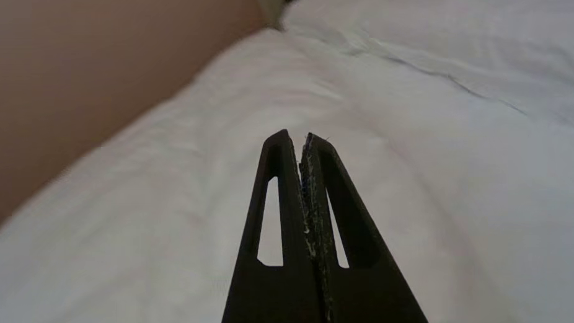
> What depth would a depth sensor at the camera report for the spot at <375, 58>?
39.3 inches
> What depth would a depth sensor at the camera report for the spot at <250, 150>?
28.0 inches
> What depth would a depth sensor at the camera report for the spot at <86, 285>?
30.7 inches
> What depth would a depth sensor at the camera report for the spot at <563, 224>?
16.4 inches
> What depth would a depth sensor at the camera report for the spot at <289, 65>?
42.6 inches
